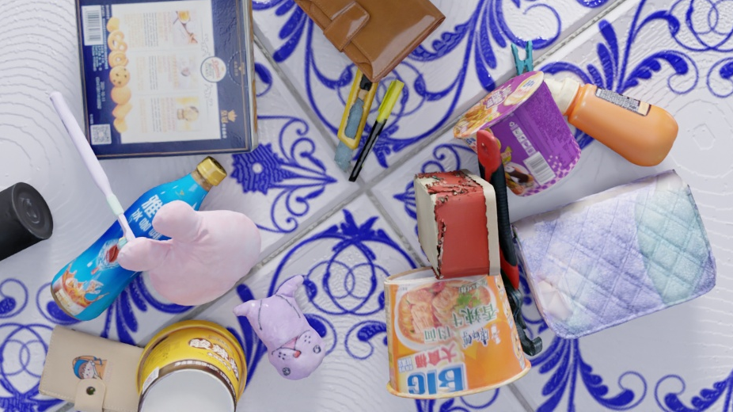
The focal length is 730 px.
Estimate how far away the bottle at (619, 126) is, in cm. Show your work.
Opposite edges: (544, 82), (678, 129)
Actual size ~ 15.3 cm
Size in the image = sqrt((678 - 544)**2 + (129 - 82)**2) = 142 px
Distance = focal length * actual size / size in the image = 730 * 15.3 / 142 = 78.7 cm
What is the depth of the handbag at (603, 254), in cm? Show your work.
Opposite edges: (528, 286), (703, 225)
Actual size ~ 19.8 cm
Size in the image = sqrt((703 - 528)**2 + (286 - 225)**2) = 185 px
Distance = focal length * actual size / size in the image = 730 * 19.8 / 185 = 78.1 cm
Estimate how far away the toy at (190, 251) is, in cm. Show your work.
Opposite edges: (241, 213), (161, 296)
Actual size ~ 12.0 cm
Size in the image = sqrt((241 - 161)**2 + (296 - 213)**2) = 115 px
Distance = focal length * actual size / size in the image = 730 * 12.0 / 115 = 76.2 cm
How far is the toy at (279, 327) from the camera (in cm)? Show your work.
Opposite edges: (267, 297), (308, 376)
Actual size ~ 9.8 cm
Size in the image = sqrt((308 - 267)**2 + (376 - 297)**2) = 89 px
Distance = focal length * actual size / size in the image = 730 * 9.8 / 89 = 80.4 cm
